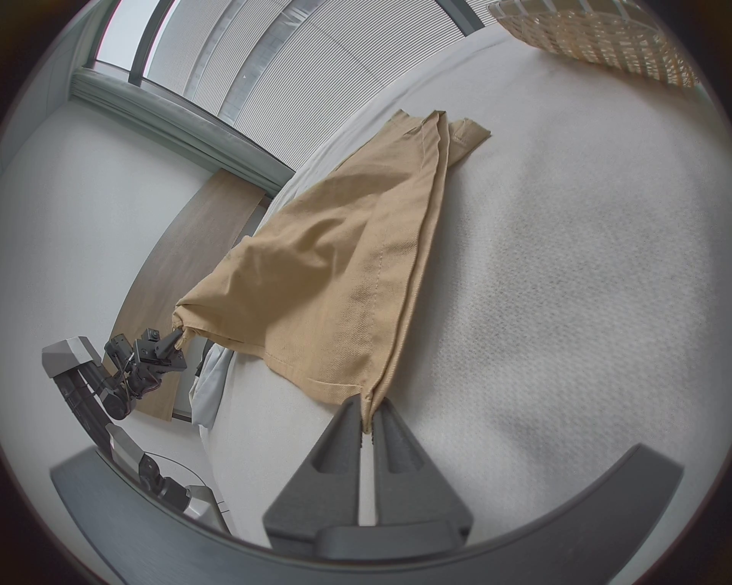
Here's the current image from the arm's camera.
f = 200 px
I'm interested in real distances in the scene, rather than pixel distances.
Measure the straight-line distance from point (246, 283) to point (360, 262).
15.4 cm.
Point (249, 391) — depth?
22.7 cm.
Judge whether point (246, 283) lies more than 10 cm away from the camera. Answer yes or no.
Yes.
Report the point-to-point distance between point (467, 312) and point (291, 343).
15.3 cm.
